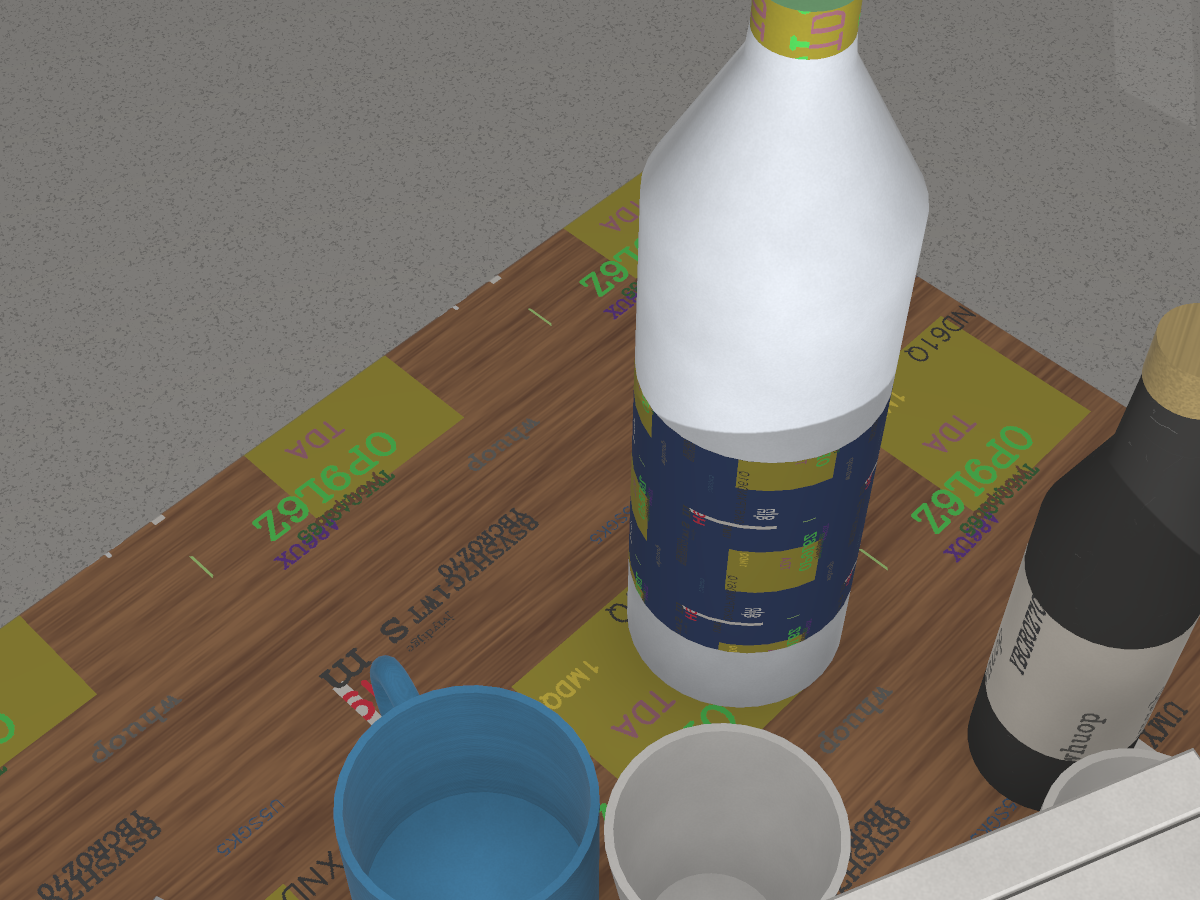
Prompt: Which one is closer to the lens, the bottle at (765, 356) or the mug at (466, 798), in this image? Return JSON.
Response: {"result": "bottle"}

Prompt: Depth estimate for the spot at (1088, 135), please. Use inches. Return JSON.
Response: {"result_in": 73.1}

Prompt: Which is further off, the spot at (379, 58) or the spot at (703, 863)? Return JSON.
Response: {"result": "spot at (379, 58)"}

